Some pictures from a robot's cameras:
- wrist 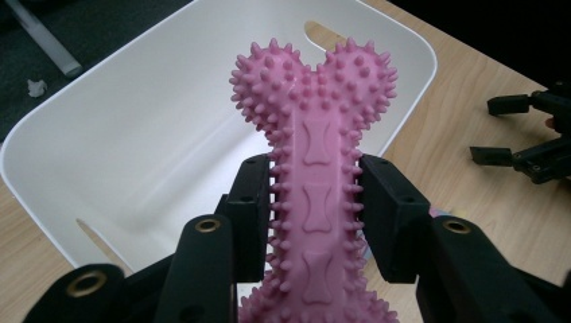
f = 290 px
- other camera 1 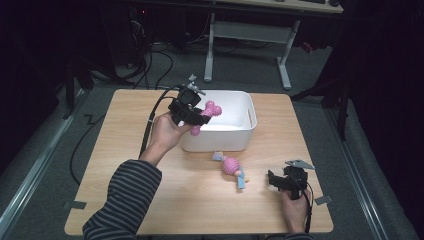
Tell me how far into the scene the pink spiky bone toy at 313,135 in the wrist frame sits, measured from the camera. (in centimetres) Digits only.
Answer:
8.0
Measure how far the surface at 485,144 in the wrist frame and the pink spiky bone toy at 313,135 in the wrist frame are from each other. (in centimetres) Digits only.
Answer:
36.3
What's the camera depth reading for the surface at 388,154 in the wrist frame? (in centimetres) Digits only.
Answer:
34.4
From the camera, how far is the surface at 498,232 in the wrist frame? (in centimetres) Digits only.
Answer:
30.8
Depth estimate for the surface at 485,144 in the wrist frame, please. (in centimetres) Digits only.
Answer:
35.5
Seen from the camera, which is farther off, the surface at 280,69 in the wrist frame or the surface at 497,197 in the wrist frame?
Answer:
surface at 497,197 in the wrist frame
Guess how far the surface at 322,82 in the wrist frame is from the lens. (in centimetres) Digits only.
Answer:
8.5
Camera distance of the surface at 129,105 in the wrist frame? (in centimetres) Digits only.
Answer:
23.4
